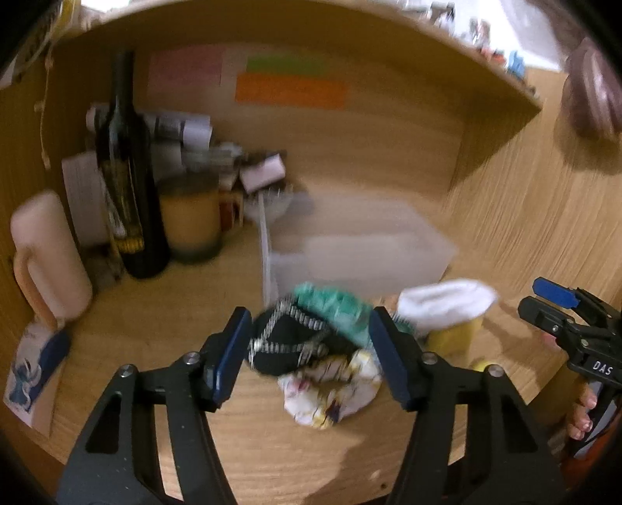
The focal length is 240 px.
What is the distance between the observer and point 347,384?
0.187 m

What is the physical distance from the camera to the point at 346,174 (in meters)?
0.478

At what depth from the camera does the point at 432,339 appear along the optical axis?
222 millimetres

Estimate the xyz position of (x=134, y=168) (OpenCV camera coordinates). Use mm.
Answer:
(-194, -93, 196)

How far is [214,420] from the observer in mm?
154

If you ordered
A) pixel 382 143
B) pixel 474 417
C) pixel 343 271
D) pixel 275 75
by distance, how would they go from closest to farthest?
pixel 474 417 → pixel 343 271 → pixel 275 75 → pixel 382 143

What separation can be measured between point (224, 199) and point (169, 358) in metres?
0.211

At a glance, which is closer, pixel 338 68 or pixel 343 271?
pixel 343 271

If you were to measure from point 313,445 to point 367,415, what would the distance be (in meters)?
0.056

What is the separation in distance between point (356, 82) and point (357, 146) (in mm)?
134

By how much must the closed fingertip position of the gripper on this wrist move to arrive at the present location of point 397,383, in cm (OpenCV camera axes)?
(3.0, 1.1, -6.0)

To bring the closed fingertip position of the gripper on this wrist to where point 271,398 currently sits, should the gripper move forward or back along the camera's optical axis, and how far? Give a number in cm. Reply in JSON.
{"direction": "forward", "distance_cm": 5.2}

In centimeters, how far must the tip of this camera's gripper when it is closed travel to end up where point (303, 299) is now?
9.3

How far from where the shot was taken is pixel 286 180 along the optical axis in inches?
18.26

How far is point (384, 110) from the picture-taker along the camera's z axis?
40.6 centimetres

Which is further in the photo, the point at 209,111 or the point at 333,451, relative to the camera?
the point at 209,111

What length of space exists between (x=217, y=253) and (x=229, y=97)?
10.97 inches

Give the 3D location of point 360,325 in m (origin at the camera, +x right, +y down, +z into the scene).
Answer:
(0.041, 0.061, 0.193)

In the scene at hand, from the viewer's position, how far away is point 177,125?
24.7cm

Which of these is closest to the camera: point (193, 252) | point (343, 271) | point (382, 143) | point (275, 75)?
point (343, 271)

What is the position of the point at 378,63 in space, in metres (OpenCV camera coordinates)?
(0.129, -0.367, 0.342)

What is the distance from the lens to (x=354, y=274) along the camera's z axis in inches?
10.43

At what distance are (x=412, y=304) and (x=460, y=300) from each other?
57 mm

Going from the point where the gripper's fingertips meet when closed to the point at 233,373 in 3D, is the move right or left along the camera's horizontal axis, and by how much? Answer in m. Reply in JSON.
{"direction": "left", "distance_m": 0.029}

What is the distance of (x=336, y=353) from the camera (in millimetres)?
191

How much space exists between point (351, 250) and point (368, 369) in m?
0.225

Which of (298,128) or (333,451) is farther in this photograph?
(298,128)
